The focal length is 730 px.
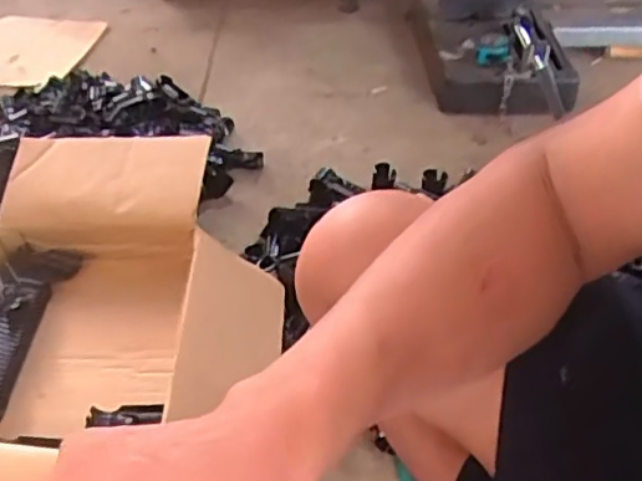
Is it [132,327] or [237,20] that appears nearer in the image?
[132,327]

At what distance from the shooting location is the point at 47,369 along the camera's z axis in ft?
2.67

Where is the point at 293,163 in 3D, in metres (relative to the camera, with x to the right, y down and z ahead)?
(-0.049, -0.134, 1.274)

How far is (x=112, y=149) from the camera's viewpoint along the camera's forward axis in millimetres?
941

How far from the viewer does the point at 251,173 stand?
4.025ft

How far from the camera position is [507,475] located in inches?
18.79

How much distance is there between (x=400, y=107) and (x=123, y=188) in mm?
723

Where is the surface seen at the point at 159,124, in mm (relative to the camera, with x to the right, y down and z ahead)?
(-282, -203, 1270)

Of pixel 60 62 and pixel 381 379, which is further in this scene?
pixel 60 62

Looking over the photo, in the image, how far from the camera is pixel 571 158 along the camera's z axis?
409 millimetres

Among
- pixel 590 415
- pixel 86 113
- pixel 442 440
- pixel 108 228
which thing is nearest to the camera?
pixel 590 415

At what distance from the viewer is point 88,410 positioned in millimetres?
755

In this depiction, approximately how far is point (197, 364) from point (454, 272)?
1.480 feet

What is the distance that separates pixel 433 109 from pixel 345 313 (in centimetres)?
115.4

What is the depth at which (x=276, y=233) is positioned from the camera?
3.327ft

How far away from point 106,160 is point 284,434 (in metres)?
0.68

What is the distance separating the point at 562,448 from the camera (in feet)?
1.54

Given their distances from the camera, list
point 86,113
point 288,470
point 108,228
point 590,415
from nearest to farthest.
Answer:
point 288,470 → point 590,415 → point 108,228 → point 86,113

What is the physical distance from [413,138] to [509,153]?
0.92m

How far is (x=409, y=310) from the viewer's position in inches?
14.64

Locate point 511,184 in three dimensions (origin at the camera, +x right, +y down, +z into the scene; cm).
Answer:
(10.6, -3.1, 41.5)

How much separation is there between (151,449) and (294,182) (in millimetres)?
973

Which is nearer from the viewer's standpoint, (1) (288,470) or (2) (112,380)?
(1) (288,470)
